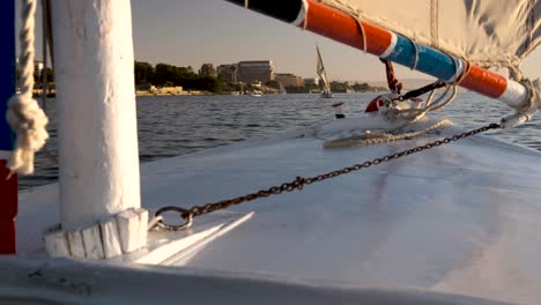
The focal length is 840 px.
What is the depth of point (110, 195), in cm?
224.0
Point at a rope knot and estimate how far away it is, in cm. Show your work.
Location: (26, 132)
Edges: (26, 173), (27, 95)
Span in pixels = sqrt((27 - 26)**2 + (173 - 95)**2) = 78 px
Physical span ~ 19.4 cm
Distance from the camera = focal length * physical span / span in pixels = 840 * 19.4 / 78 = 208.9 cm
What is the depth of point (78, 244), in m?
2.218
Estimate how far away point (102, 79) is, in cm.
219.0
